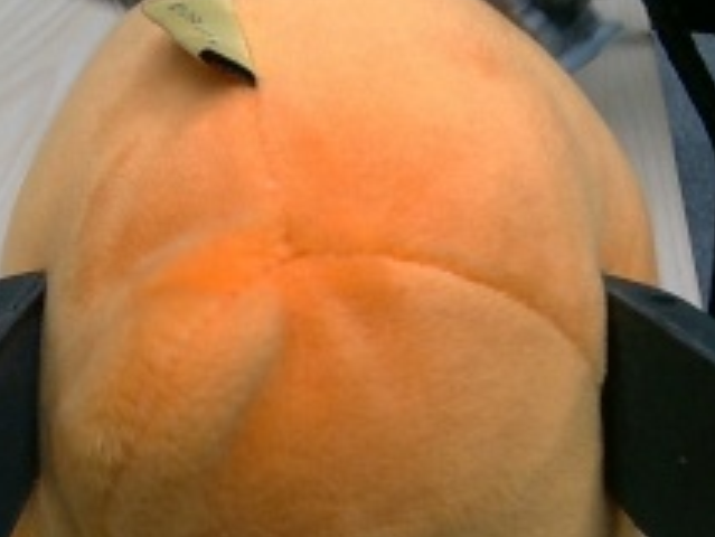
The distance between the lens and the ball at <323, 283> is 6.8 centimeters.
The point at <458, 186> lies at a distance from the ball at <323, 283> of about 1.7 centimeters.
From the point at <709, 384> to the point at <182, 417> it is 4.9 centimeters.
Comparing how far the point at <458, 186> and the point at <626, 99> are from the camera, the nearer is the point at <458, 186>.
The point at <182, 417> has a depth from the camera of 6.3 centimeters.
